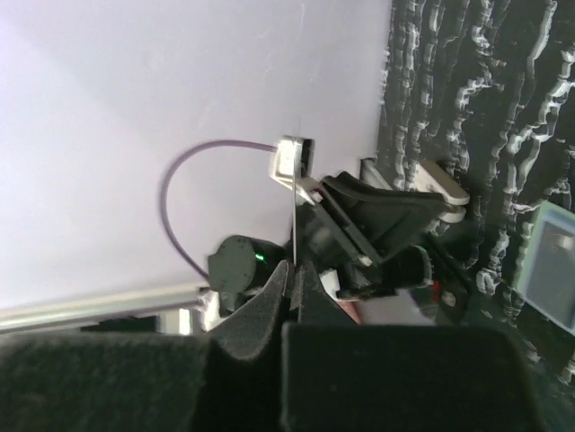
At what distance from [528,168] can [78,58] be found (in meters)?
0.658

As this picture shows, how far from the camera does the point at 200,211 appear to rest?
0.816m

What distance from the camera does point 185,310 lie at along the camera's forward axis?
0.902 metres

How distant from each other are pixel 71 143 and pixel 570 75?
0.727 m

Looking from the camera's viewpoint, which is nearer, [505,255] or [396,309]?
[505,255]

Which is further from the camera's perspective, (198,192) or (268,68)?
(198,192)

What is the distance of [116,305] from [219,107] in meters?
0.497

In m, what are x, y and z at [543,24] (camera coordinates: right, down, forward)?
(0.233, -0.175, 0.338)

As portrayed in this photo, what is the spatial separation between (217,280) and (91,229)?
1.713 ft

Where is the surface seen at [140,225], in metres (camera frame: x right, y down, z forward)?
(-0.295, 0.019, 0.808)

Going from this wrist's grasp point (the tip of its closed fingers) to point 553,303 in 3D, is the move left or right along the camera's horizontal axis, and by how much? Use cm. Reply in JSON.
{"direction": "right", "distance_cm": 24.3}

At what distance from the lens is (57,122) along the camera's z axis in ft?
2.229

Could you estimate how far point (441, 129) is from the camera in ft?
1.710

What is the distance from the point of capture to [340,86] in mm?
734

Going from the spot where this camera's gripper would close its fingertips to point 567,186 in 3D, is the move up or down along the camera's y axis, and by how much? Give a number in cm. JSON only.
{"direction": "up", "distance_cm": 4.5}

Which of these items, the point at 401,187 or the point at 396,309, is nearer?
the point at 401,187

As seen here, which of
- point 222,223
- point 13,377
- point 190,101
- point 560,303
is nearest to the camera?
point 13,377

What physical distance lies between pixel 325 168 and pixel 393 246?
46.5cm

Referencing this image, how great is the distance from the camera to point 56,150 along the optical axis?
704 mm

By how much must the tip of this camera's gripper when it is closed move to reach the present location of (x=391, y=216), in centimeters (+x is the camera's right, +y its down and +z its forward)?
(9.7, -1.9, 21.9)

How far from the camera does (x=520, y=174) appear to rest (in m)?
0.384

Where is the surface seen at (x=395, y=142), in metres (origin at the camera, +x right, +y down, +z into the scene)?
(0.190, -0.128, 0.671)

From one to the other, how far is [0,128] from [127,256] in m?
0.314

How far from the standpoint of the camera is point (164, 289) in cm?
90.2

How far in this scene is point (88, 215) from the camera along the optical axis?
77.7cm

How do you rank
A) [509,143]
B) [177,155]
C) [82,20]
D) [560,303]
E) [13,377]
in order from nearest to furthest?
[13,377] → [560,303] → [509,143] → [82,20] → [177,155]

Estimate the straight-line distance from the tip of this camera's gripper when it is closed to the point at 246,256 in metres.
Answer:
0.220
